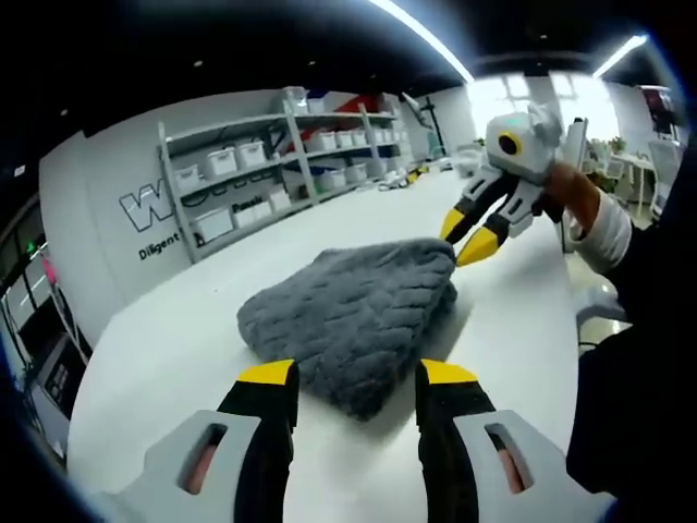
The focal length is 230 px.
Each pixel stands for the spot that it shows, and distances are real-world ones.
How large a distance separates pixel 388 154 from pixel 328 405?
534.2 centimetres

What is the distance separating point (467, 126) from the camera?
16.049 ft

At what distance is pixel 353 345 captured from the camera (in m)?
0.14

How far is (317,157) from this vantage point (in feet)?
11.52

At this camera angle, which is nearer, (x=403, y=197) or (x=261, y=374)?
(x=261, y=374)

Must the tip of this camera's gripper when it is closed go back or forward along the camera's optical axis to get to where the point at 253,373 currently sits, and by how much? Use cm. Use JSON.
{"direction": "back", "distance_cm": 3.7}

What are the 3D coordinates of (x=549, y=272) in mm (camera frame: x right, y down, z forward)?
(230, 15, 198)

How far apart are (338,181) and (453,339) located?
327.8cm

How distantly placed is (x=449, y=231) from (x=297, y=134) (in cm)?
276.0

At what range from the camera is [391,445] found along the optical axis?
108 millimetres

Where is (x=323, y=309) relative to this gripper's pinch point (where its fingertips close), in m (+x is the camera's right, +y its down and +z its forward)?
(-0.021, -0.010, 0.059)

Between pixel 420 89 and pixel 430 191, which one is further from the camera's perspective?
pixel 420 89

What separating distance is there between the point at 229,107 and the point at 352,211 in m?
2.94

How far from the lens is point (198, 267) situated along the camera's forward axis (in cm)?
80.0

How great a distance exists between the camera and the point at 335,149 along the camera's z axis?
303.1 centimetres

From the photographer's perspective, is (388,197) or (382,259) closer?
(382,259)

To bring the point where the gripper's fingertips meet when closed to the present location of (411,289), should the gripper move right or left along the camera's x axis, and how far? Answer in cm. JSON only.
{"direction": "right", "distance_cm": 4.6}

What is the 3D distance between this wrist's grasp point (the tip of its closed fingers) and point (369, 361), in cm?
1.4

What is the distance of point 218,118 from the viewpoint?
7.330ft

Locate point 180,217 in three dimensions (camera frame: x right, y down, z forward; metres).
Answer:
(-1.515, -0.377, 1.588)

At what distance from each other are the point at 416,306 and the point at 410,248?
2.72 inches

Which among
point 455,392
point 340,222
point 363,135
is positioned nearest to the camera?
point 455,392

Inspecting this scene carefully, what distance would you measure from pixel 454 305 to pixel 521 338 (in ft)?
0.27

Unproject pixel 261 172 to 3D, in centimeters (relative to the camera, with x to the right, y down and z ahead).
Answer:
(-124.3, -119.4, 282.4)

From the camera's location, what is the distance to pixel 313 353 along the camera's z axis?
0.15m

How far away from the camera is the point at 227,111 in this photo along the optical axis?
2.31 meters

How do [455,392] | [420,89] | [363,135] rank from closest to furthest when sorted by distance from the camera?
[455,392] < [363,135] < [420,89]
